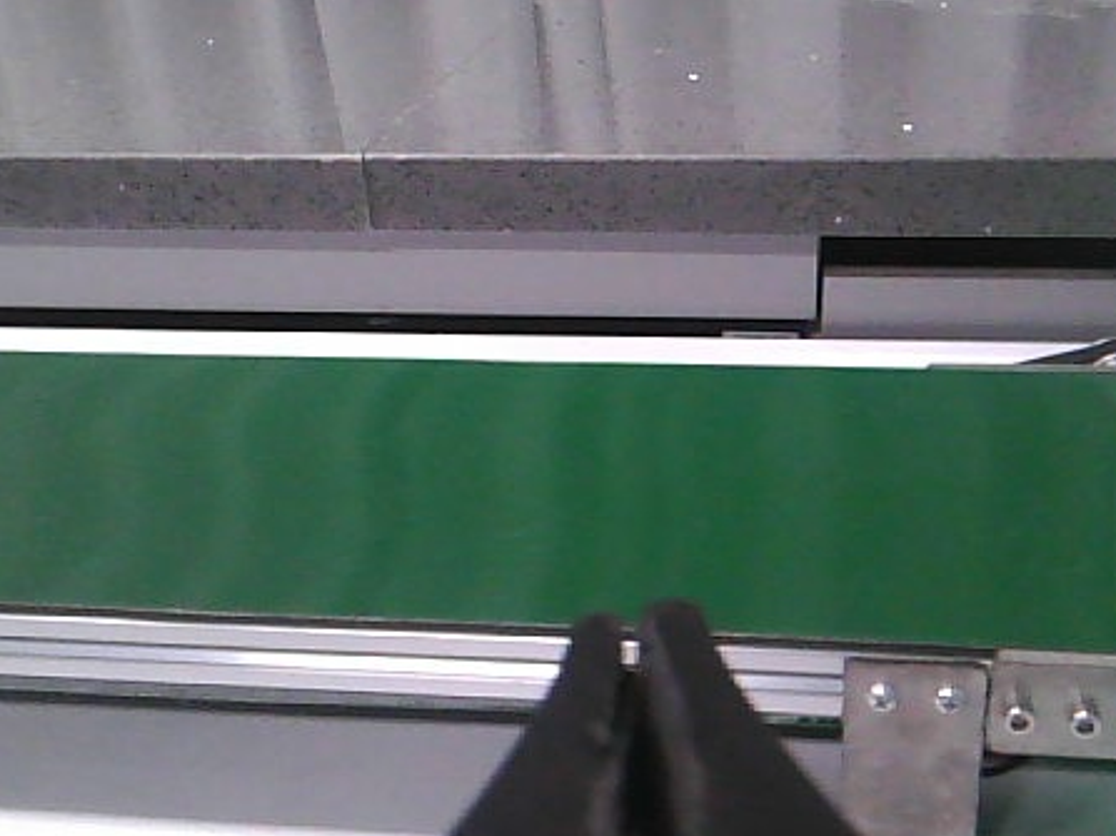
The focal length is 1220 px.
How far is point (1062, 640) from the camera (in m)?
0.288
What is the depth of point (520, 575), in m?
0.324
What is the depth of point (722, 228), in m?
0.575
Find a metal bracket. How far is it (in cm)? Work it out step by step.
Pixel: (915, 714)
Opposite edges: (845, 768), (979, 768)
Size in the image = 979 - 845 = 134 px
Actual size ~ 3.2 cm
Depth = focal length * actual size / size in the image = 1220 * 3.2 / 134 = 29.1 cm
